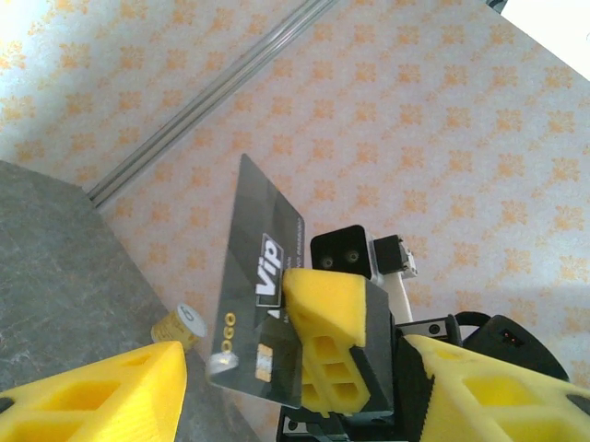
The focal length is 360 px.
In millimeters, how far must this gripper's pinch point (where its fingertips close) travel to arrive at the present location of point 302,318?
47

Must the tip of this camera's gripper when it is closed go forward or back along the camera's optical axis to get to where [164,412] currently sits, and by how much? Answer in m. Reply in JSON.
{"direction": "back", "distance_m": 0.018}

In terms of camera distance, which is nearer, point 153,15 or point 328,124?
point 153,15

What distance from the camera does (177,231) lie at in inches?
32.09

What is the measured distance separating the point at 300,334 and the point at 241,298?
38 millimetres

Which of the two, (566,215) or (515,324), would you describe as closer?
(515,324)

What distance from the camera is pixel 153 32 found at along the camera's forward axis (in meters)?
0.632

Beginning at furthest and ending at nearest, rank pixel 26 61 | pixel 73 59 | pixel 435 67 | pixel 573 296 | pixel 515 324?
pixel 435 67
pixel 573 296
pixel 73 59
pixel 26 61
pixel 515 324

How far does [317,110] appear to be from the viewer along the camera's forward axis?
2.643 feet

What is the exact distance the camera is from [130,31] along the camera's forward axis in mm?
604

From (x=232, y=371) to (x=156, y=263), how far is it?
76.2cm

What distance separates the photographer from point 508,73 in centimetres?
74.0

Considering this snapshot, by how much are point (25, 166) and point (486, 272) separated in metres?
0.891

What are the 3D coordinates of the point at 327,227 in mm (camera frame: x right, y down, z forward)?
(78, 13, 759)

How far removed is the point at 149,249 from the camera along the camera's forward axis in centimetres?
82.0

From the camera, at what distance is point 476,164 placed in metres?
0.727

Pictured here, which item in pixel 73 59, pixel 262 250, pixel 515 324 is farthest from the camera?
pixel 73 59

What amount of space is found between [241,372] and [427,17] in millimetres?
905

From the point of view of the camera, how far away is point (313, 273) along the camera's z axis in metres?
0.152

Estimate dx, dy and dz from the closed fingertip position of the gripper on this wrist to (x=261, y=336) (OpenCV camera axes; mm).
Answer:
(-11, 4, 29)

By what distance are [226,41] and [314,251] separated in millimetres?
666

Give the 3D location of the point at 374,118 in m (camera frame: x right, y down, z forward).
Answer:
(0.182, -0.224, 0.781)

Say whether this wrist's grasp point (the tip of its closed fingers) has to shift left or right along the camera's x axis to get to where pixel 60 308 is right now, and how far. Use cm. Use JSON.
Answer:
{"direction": "left", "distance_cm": 31.0}

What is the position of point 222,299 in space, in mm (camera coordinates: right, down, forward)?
(-21, 24, 110)

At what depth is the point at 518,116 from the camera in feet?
2.373

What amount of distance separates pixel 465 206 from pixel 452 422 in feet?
2.412

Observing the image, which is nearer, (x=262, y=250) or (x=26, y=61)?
(x=262, y=250)
